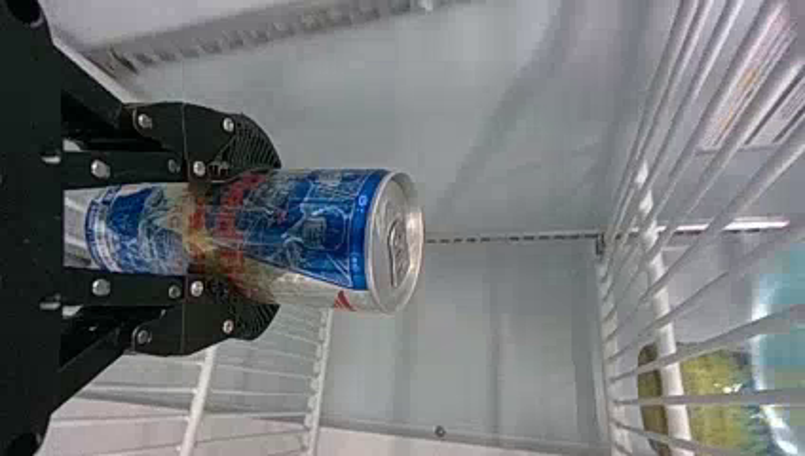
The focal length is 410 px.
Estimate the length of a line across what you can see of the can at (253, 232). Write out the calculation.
Physical span ≈ 4.6 cm
Edges: (253, 171), (253, 299)
Span in the image = 299 - 171 = 128 px
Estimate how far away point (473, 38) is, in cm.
18.8
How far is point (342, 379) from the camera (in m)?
0.45
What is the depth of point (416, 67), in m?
0.21
